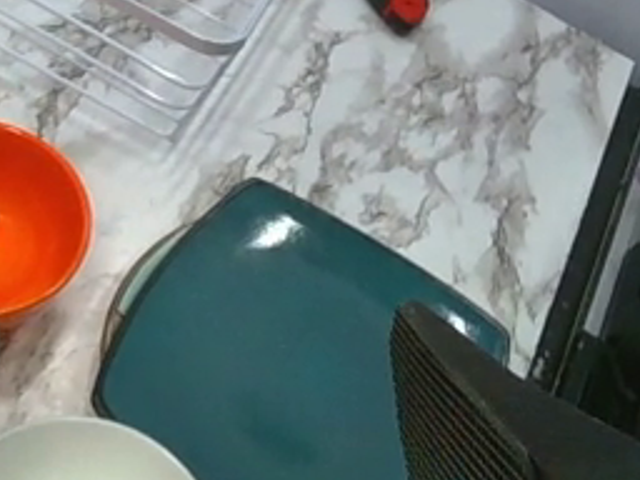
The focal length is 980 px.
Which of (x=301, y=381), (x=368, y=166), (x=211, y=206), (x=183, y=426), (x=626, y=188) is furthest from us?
(x=626, y=188)

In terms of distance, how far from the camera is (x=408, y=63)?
69.7 cm

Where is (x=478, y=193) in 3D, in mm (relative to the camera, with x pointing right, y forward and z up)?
(103, 651, 31)

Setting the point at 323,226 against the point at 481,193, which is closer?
the point at 323,226

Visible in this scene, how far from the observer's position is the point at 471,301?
59.9 centimetres

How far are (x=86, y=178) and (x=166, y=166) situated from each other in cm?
4.9

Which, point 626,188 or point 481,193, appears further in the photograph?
point 626,188

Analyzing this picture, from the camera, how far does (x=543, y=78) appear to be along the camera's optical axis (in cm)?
74.0

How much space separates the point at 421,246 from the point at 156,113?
182mm

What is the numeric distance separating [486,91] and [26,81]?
32.6 cm

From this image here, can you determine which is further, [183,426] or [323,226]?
[323,226]

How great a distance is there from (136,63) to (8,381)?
0.760ft

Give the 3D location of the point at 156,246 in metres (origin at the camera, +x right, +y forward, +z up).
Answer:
(-0.086, 0.507, -0.003)

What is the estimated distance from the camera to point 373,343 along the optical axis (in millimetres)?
513

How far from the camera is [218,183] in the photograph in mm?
580

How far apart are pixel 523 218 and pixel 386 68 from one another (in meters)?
0.140

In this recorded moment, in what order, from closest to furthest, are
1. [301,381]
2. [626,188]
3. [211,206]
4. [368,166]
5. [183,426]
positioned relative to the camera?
[183,426]
[301,381]
[211,206]
[368,166]
[626,188]

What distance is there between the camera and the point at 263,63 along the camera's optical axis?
64.8 centimetres

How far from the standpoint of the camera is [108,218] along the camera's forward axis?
539 mm

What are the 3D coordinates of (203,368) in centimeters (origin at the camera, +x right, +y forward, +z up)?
(-5.6, 46.9, -6.1)

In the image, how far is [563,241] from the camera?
65.4 centimetres

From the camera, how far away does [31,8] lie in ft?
1.983

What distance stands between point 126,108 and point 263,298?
164mm
